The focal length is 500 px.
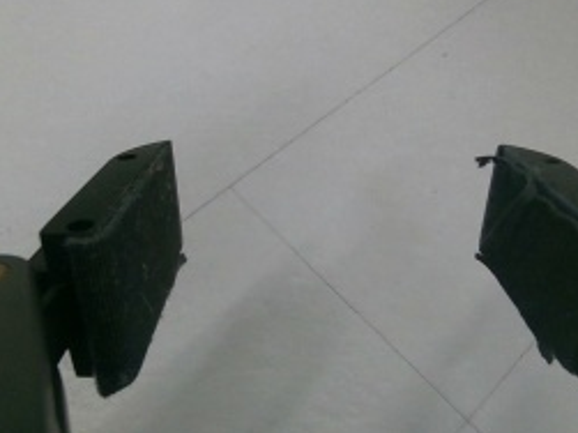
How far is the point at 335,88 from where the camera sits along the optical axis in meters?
0.18

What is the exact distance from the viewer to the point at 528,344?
0.13 m

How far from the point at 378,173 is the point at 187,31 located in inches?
3.69

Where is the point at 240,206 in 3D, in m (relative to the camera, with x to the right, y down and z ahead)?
(-0.015, -0.003, 0.155)

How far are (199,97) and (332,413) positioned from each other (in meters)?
0.11

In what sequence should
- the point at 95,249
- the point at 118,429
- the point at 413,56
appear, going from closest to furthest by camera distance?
1. the point at 95,249
2. the point at 118,429
3. the point at 413,56

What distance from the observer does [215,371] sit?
0.426 ft

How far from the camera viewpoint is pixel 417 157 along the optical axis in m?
0.16

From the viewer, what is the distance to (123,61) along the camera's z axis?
7.27 inches

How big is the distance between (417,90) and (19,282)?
0.471 feet

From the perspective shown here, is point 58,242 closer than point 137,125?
Yes

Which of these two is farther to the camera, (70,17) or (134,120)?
(70,17)

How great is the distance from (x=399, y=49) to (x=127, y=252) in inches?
5.55

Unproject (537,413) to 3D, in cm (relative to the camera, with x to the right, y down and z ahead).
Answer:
(6.3, 5.0, 12.3)

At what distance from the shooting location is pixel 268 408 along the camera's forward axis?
0.12 meters

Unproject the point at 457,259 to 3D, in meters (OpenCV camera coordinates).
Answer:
(0.049, 0.012, 0.145)

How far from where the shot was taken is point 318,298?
0.14 m

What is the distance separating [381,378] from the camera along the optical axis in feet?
0.42

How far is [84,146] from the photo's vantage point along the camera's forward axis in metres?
0.17

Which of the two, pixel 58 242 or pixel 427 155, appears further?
pixel 427 155

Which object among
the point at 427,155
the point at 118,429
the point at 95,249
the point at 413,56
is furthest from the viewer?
the point at 413,56

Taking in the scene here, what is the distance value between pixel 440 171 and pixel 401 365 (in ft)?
0.21

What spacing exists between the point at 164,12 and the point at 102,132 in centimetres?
6.0
